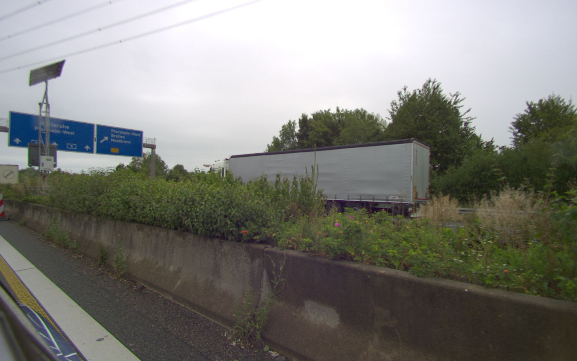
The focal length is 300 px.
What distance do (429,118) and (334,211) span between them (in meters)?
25.8

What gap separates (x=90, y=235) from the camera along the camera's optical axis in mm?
6365

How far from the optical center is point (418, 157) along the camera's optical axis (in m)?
13.6

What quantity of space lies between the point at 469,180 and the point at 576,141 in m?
5.64

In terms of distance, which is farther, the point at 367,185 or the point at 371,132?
the point at 371,132

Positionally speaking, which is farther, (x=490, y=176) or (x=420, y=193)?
(x=490, y=176)

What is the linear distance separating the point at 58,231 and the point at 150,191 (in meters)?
3.74

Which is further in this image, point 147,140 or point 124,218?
point 147,140

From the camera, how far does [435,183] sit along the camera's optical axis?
13.1m

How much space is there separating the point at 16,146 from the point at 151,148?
1718 cm

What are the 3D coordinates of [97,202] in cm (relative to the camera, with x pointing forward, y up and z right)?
(633, -46, -393)

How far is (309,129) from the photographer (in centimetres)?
3979

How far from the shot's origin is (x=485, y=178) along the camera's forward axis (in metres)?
19.4

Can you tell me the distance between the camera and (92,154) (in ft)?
142

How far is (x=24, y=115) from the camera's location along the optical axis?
37586 mm

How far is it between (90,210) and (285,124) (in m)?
38.3

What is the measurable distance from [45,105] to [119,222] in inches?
518

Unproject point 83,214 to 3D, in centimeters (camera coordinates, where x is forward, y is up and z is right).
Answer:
(671, -77, -448)

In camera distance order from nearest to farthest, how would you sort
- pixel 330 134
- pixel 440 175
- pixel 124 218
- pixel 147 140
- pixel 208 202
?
pixel 208 202
pixel 124 218
pixel 440 175
pixel 330 134
pixel 147 140

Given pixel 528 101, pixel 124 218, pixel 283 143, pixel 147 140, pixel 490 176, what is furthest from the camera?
pixel 147 140

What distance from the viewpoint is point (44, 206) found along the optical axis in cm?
977

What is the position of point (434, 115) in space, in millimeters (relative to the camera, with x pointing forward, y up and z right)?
(25847, 5360, 12925)

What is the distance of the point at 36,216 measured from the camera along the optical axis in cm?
1008
